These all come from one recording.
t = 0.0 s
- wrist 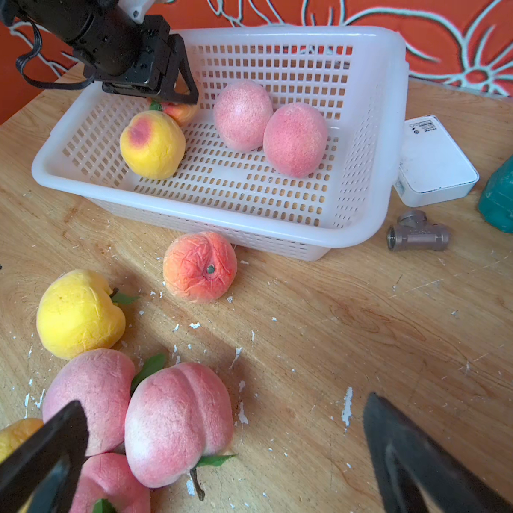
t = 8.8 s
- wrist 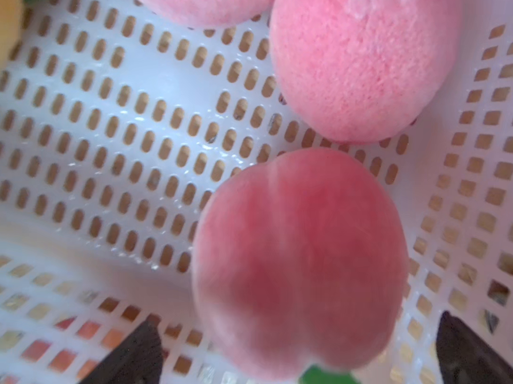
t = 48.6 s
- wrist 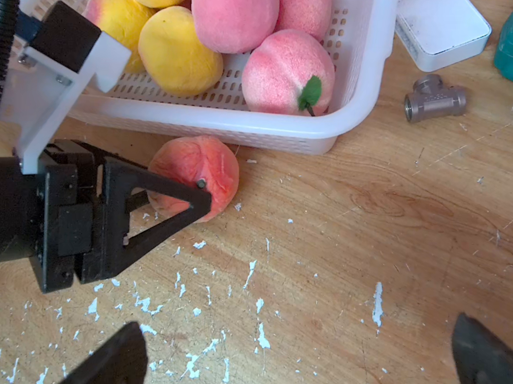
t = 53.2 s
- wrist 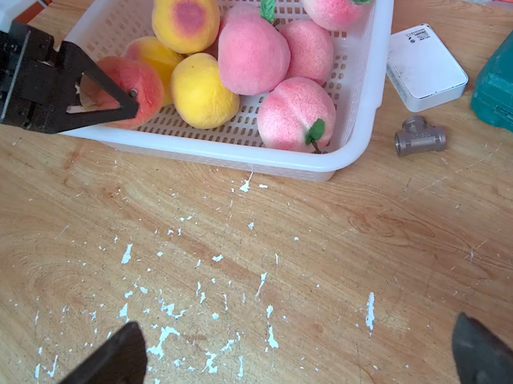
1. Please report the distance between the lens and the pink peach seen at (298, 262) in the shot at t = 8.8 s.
9.6cm, roughly.
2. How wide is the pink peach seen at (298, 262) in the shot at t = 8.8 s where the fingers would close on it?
I'd estimate 7.3cm.
